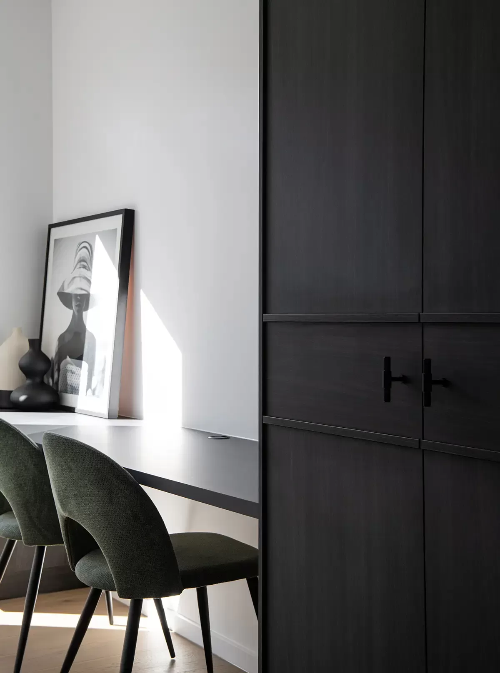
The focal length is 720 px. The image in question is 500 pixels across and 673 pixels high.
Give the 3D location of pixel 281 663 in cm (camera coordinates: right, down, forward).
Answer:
(6, 68, 151)

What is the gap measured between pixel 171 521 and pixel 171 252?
1.13m

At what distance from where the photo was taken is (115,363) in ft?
10.7

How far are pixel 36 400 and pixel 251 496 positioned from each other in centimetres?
210

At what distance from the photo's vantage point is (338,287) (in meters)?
1.38

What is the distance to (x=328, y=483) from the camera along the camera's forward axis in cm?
141

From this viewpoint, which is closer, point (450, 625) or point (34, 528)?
point (450, 625)

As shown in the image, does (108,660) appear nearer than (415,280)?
No

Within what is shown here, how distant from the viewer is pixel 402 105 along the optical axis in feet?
4.17

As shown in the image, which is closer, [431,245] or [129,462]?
[431,245]

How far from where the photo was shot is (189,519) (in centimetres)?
291

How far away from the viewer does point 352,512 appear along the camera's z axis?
1355mm

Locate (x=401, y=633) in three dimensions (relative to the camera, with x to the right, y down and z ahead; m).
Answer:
(0.26, 0.52, 1.27)

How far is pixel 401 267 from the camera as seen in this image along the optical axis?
1.27 metres

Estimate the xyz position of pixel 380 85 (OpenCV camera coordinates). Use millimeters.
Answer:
(236, -453, 1310)

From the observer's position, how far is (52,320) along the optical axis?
3789 mm

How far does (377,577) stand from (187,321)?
177 centimetres

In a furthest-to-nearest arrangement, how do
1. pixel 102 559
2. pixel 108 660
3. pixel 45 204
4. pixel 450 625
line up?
pixel 45 204 > pixel 108 660 > pixel 102 559 > pixel 450 625

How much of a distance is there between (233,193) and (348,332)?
142 centimetres

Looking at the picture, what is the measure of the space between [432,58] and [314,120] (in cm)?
29

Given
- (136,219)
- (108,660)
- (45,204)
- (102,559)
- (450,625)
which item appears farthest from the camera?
(45,204)

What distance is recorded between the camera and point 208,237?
2.81 m

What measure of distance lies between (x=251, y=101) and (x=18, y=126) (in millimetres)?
1873
